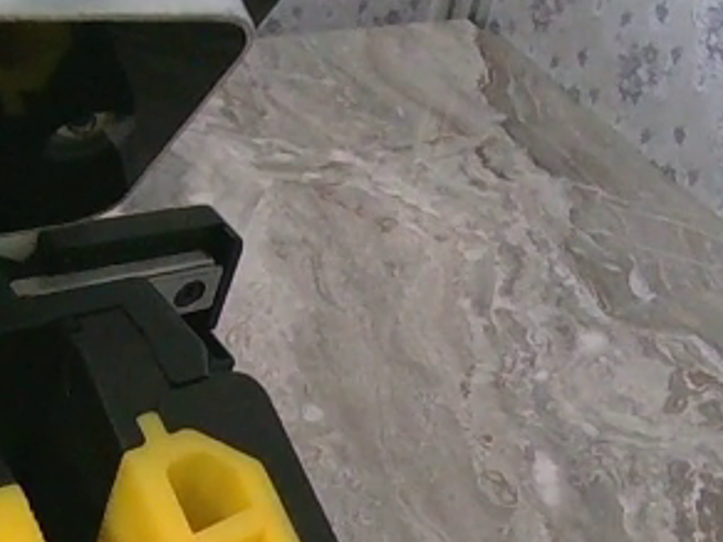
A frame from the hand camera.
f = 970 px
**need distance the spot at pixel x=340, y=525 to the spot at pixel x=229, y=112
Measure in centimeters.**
34.7 cm

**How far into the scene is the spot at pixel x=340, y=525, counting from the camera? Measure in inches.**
15.6 in

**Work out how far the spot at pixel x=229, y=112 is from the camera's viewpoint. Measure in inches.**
26.0 in

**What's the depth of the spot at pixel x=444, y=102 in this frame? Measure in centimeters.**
72.3 cm

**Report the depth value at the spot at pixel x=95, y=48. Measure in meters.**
0.088 m

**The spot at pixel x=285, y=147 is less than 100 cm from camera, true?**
Yes

